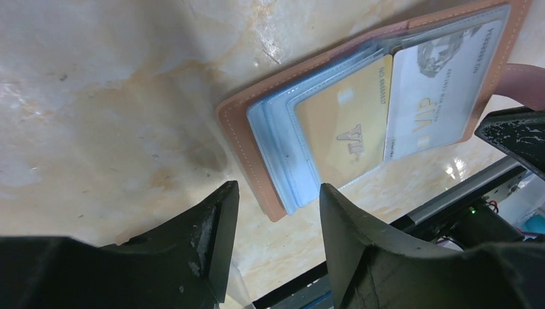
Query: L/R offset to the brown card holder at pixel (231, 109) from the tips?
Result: Left 0.021 metres.
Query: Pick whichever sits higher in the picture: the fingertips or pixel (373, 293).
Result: The fingertips.
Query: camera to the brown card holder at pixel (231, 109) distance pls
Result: ~0.126 metres.
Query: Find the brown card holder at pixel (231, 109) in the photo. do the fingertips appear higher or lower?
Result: Lower.
